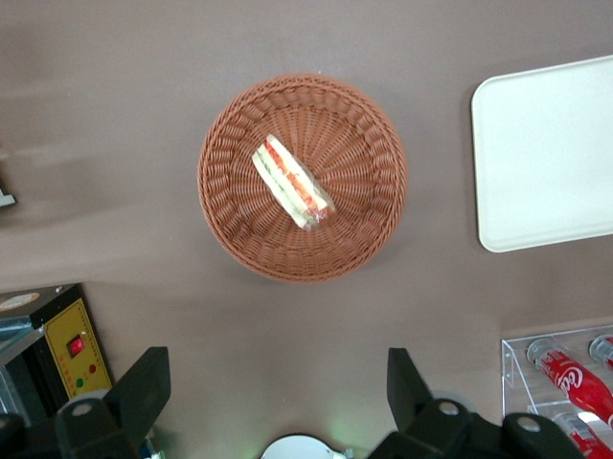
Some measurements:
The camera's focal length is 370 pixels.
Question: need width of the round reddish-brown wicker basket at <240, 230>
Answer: about 0.290 m

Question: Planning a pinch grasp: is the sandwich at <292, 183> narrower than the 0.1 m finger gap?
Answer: yes

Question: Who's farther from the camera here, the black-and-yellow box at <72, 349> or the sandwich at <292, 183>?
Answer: the black-and-yellow box

